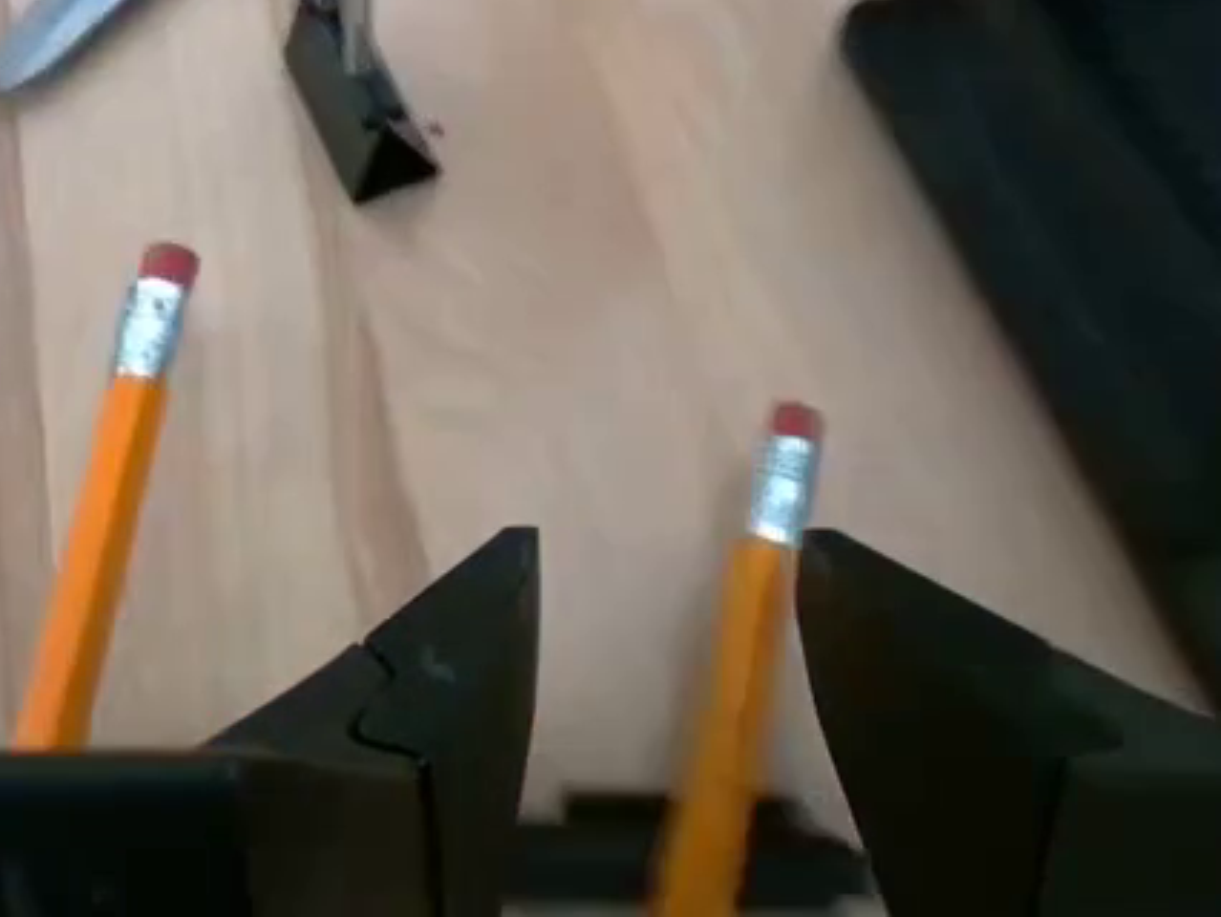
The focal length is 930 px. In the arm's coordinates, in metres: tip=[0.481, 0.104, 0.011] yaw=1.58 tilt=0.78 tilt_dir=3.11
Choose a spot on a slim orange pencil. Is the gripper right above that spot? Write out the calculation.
Slim orange pencil: at (732, 643)
Going straight down, the gripper lands at: (650, 596)
Gap right in the image ≈ 0.010 m
Gap up in the image ≈ -0.007 m
Image right, in the arm's axes = (cos(yaw), sin(yaw)) = (cos(1.58), sin(1.58)) = (-0.009, 1.000)
Image up, in the arm's axes = (-sin(yaw), cos(yaw)) = (-1.000, -0.009)
Move = gap right × image right + gap up × image up = 0.010 × (-0.009, 1.000) + (-0.007) × (-1.000, -0.009) = (0.007, 0.010) m
Goal = tip + move = (0.481, 0.104) + (0.007, 0.010) = (0.488, 0.114) m
Distance to move = √(0.007² + 0.010²) = 0.012 m
Lined up (within 0.02 m)? 0.012 < 0.02, so yes
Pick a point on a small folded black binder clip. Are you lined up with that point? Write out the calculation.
Small folded black binder clip: at (359, 116)
Going straight down, the gripper lands at: (650, 596)
Gap right in the image ≈ -0.042 m
Gap up in the image ≈ 0.065 m
Image right, in the arm's axes = (cos(yaw), sin(yaw)) = (cos(1.58), sin(1.58)) = (-0.009, 1.000)
Image up, in the arm's axes = (-sin(yaw), cos(yaw)) = (-1.000, -0.009)
Move = gap right × image right + gap up × image up = -0.042 × (-0.009, 1.000) + 0.065 × (-1.000, -0.009) = (-0.065, -0.043) m
Goal = tip + move = (0.481, 0.104) + (-0.065, -0.043) = (0.416, 0.061) m
Distance to move = √((-0.065)² + (-0.043)²) = 0.078 m
Lined up (within 0.02 m)? 0.078 ≥ 0.02, so no
